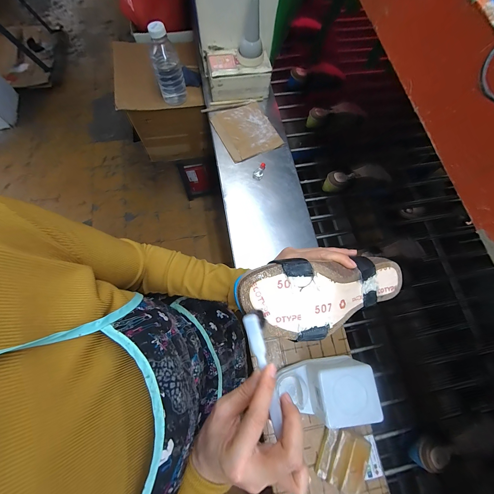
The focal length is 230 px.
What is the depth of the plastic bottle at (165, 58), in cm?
77.9
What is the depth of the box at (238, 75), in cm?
74.8
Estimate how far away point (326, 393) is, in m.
0.42
